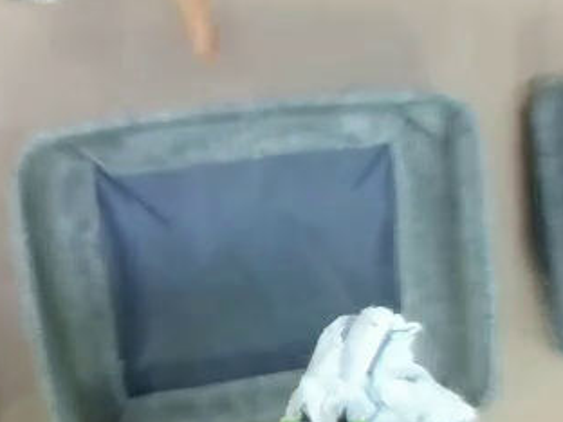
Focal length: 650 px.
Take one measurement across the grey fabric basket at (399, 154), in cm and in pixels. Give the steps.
True span ≈ 28.5 cm
Opposite edges: (30, 311), (489, 256)
Span in pixels = √((489 - 30)² + (311 - 256)²) = 462 px
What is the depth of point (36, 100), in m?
0.415
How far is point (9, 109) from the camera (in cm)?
41.3
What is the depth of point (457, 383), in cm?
45.5
